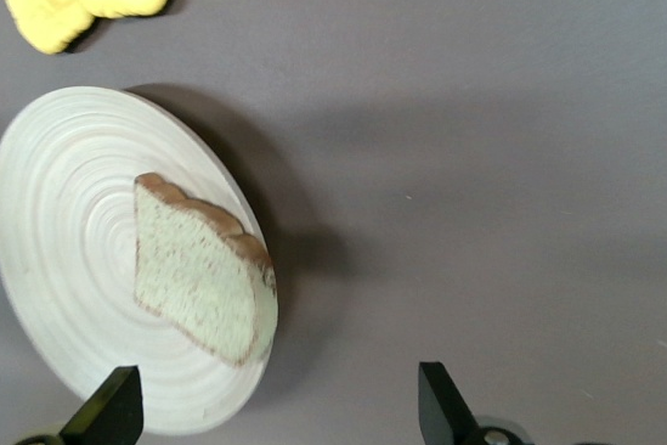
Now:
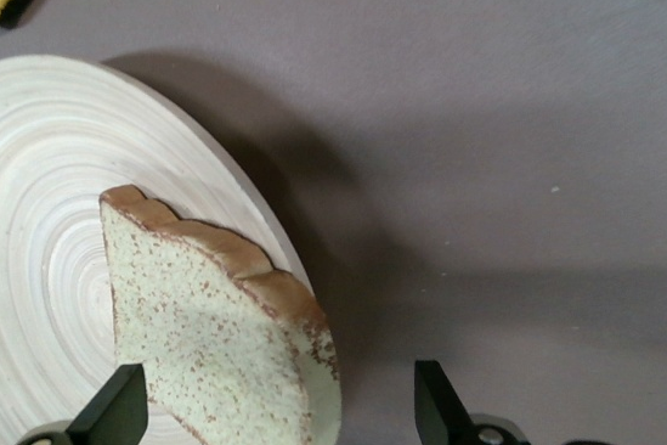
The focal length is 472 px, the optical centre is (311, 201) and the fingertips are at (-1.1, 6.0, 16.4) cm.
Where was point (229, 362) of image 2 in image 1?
[213, 287]
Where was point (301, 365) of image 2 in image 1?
[255, 287]
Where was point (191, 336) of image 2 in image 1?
[190, 271]
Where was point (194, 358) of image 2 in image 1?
[191, 285]
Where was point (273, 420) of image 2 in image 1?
[238, 320]
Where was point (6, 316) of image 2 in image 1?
[51, 256]
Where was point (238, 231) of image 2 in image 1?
[224, 208]
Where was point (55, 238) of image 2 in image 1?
[94, 203]
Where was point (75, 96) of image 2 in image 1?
[123, 114]
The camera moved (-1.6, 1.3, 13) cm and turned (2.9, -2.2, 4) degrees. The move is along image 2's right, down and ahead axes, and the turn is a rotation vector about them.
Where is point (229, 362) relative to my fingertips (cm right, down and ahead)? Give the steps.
Match in image 1: (213, 287)
Lens distortion: small
With the camera's turn undone = (213, 287) rotated by (-2.9, 2.2, -4) degrees = (238, 317)
Shift in y = 317 − 362 = -45 px
Pixels from centre = 317 − 201 = 116 px
Depth = (focal length × move down − pixels from centre × move ahead) ÷ shift = (472 × 1.3 − 116 × 13) ÷ (-45) = (613.6 − 1508) ÷ (-45) = -894.4 ÷ (-45) = 19.9 cm
Right of the camera = (x − centre x) × depth ÷ focal length = (229 − 311) × 19.9 ÷ 472 = -3.5 cm
Down from the camera = (y − centre y) × depth ÷ focal length = (362 − 201) × 19.9 ÷ 472 = 6.8 cm
From the fingertips = (right, down, depth) − fingertips = (-3.5, 6.8, 19.9) − (-1.1, 6.0, 16.4) = (-2.4, 0.8, 3.5) cm
Would the fingertips close on that exact spot? no
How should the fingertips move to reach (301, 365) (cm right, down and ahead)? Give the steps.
Match in image 1: (255, 287)
Lens distortion: small
With the camera's turn undone = (255, 287) rotated by (-2.9, 2.2, -4) degrees = (280, 315)
Shift in y = 315 − 365 = -50 px
Pixels from centre = 315 − 201 = 114 px
Depth = (focal length × move down − pixels from centre × move ahead) ÷ shift = (472 × 1.3 − 114 × 13) ÷ (-50) = (613.6 − 1482) ÷ (-50) = -868.4 ÷ (-50) = 17.4 cm
Right of the camera = (x − centre x) × depth ÷ focal length = (301 − 311) × 17.4 ÷ 472 = -0.4 cm
Down from the camera = (y − centre y) × depth ÷ focal length = (365 − 201) × 17.4 ÷ 472 = 6.0 cm
From the fingertips = (right, down, depth) − fingertips = (-0.4, 6.0, 17.4) − (-1.1, 6.0, 16.4) = (0.7, 0.0, 1.0) cm
Would the fingertips close on that exact spot? maybe
